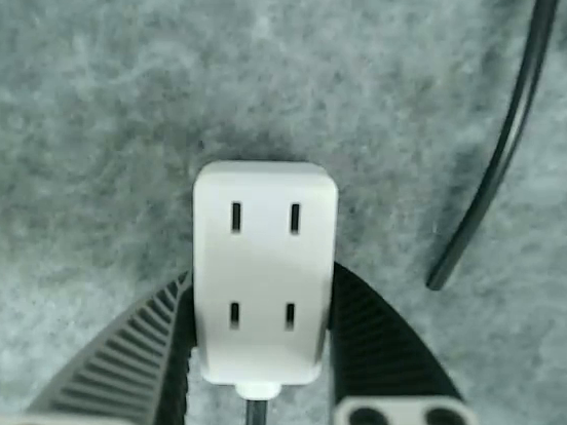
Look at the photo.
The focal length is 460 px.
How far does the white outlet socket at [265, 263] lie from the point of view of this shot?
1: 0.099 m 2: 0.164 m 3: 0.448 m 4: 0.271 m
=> 1: 0.099 m
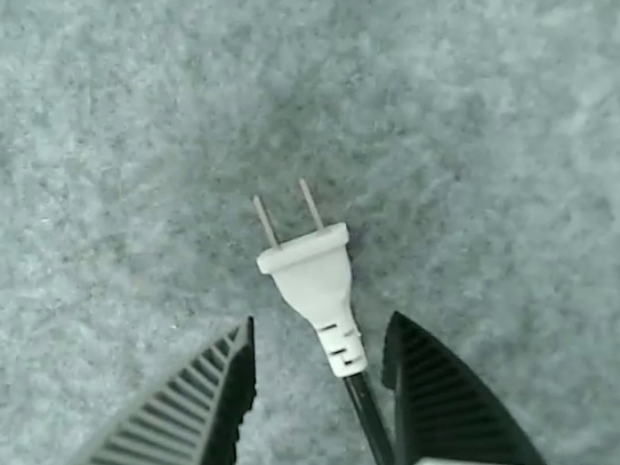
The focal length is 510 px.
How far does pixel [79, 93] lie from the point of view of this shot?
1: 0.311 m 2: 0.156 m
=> 2: 0.156 m
